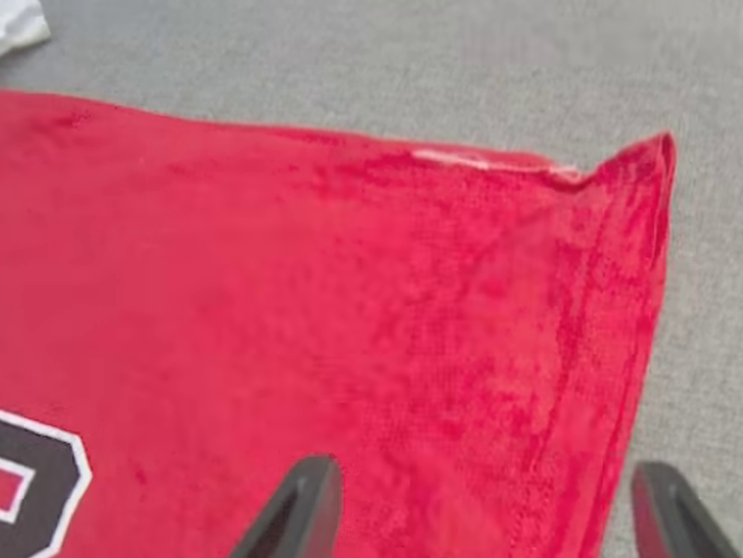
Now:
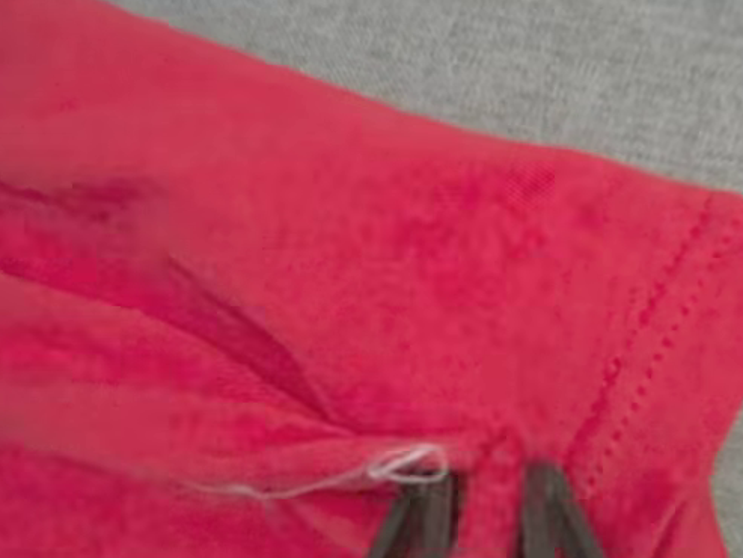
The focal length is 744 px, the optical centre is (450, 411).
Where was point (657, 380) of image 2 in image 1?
out of view
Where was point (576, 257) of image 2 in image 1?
[465, 527]
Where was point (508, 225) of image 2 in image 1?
[424, 509]
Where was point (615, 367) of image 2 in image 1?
out of view
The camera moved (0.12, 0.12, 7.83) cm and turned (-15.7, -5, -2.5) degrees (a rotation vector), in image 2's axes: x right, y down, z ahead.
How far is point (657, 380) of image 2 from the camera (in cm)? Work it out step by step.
In image 1: out of view, so can't triangulate
Estimated depth ≈ 10.9 cm
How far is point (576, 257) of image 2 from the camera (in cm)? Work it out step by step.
In image 1: (465, 527)
Lens distortion: small
With the camera's turn undone = (465, 527) rotated by (15.7, 5, 2.5) degrees = (530, 324)
Shift in y = 324 - 257 = 67 px
Pixels from centre = 324 - 411 = -87 px
Depth = (focal length · move down - pixels from centre · move ahead) / shift = (744 · 0.12 - (-87) · 7.83) / 67 = (89.28 - (-681.21)) / 67 = 770.49 / 67 = 11.5 cm
